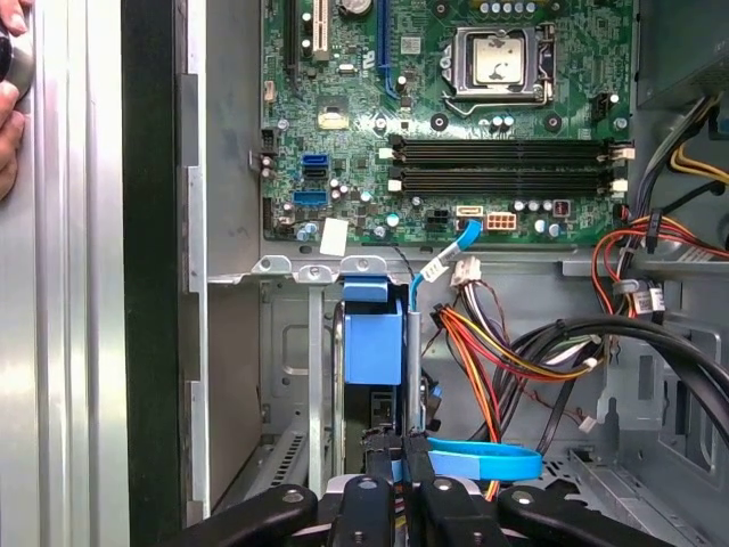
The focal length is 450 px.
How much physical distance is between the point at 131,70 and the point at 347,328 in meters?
0.119

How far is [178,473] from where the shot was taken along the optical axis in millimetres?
160

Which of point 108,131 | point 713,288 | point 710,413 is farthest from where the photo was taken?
point 108,131

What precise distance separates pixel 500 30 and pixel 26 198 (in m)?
0.366

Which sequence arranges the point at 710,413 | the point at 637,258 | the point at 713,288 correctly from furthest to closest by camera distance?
1. the point at 637,258
2. the point at 713,288
3. the point at 710,413

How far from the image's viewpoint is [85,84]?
13.21 inches

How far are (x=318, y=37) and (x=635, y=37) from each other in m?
0.215

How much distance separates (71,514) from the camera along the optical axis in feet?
1.148

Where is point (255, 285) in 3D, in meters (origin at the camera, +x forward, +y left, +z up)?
(0.320, 0.077, -0.005)

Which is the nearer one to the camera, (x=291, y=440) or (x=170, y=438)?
(x=170, y=438)

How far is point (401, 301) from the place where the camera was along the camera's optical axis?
179 mm

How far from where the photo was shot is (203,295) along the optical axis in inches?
6.43

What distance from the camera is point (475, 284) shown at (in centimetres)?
30.5

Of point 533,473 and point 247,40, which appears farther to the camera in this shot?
point 247,40

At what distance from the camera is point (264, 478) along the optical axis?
25.4 cm

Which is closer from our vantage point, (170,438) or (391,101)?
(170,438)

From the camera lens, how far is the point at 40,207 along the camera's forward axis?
341mm

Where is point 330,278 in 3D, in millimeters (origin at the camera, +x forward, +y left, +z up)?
(169, 12, 0)

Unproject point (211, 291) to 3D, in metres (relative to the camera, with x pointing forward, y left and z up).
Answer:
(0.169, 0.057, -0.005)

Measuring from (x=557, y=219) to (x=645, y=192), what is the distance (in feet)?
0.188

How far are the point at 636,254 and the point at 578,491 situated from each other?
0.506 ft

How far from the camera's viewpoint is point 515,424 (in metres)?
0.326

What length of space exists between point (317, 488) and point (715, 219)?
319 millimetres
